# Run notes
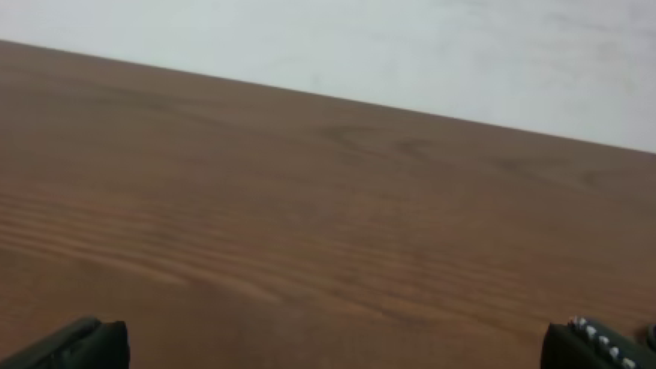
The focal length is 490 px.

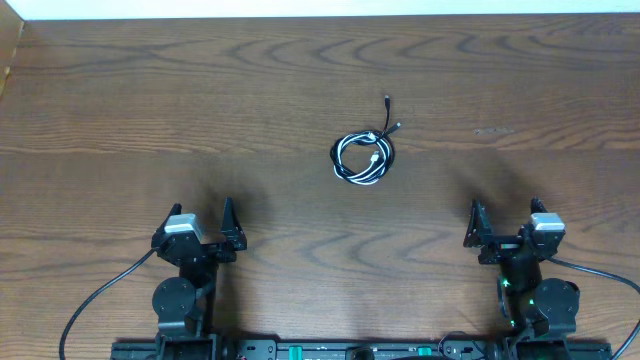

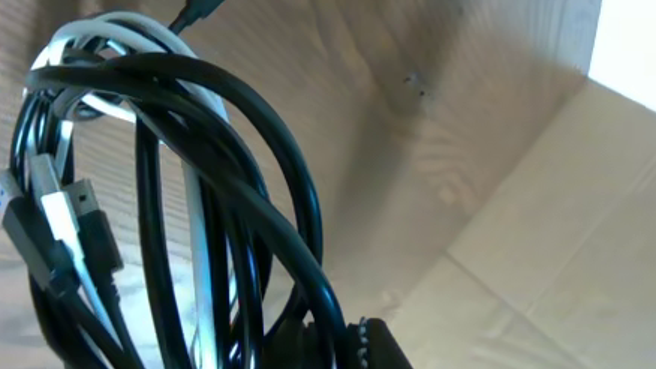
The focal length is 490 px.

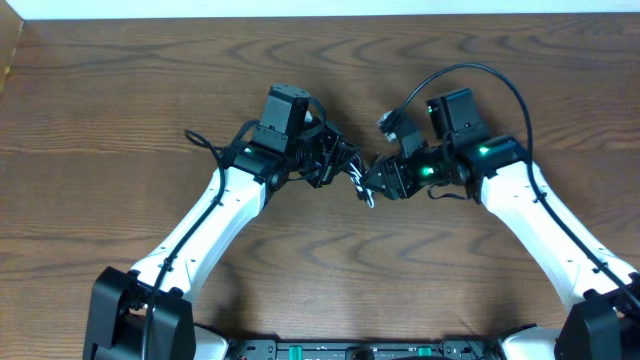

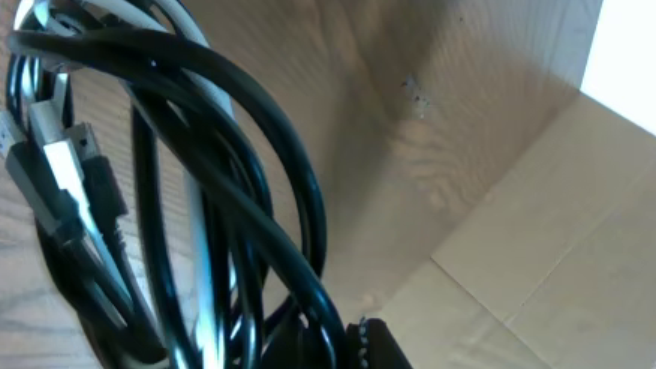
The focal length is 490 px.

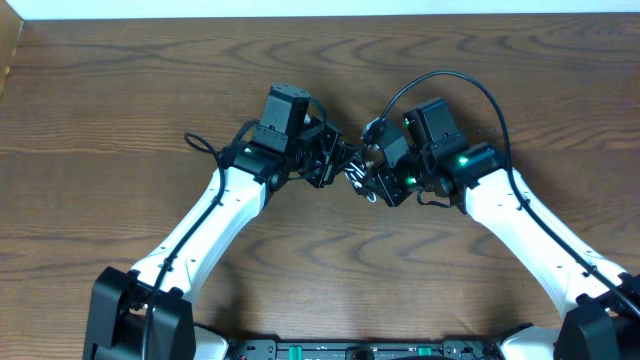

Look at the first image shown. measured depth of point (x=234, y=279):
33.4cm.
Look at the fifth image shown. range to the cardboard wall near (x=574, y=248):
81.2cm.
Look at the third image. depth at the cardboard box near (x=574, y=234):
81.1cm.
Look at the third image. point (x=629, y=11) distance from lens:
63.5cm.
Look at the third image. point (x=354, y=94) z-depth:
36.1cm.
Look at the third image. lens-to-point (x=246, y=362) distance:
10.2cm.
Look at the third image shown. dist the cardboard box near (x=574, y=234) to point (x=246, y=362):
83.2cm.
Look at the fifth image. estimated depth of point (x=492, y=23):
44.2cm.
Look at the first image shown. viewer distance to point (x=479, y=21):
55.2cm.
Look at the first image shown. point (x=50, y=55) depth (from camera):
61.0cm.
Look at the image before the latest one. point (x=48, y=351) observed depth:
31.6cm.
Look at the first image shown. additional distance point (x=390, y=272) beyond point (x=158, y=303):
5.2cm.
